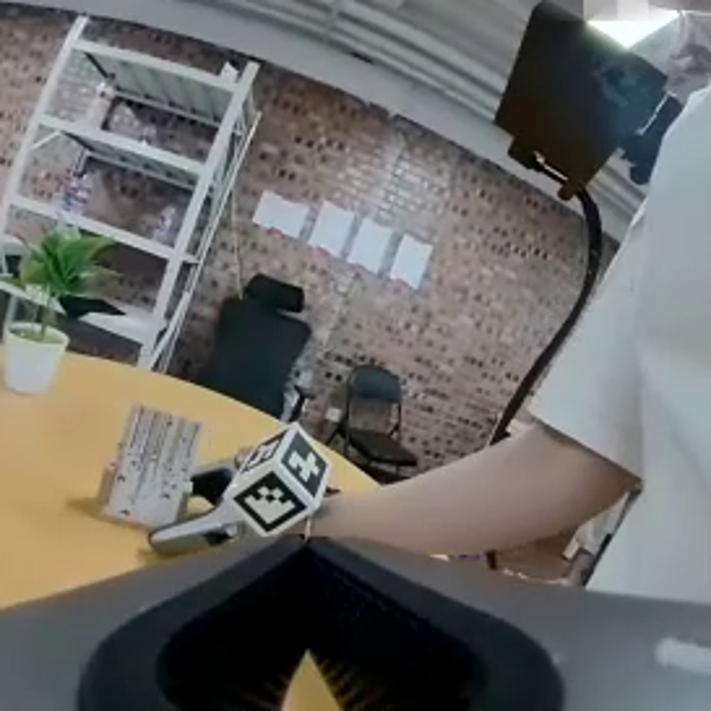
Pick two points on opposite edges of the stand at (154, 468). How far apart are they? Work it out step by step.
True size ≈ 9.8 cm
Endpoints: (112, 458), (191, 478)
Size in pixels = √((191 - 112)² + (478 - 458)²) = 81 px
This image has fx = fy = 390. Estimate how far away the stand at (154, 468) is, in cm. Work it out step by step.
Distance = focal length × true size / size in pixels = 390 × 9.8 / 81 = 47.2 cm
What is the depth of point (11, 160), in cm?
243.8
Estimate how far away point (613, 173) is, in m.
2.442
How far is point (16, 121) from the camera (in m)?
2.398
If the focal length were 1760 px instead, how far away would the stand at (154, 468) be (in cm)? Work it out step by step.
Distance = focal length × true size / size in pixels = 1760 × 9.8 / 81 = 212.9 cm
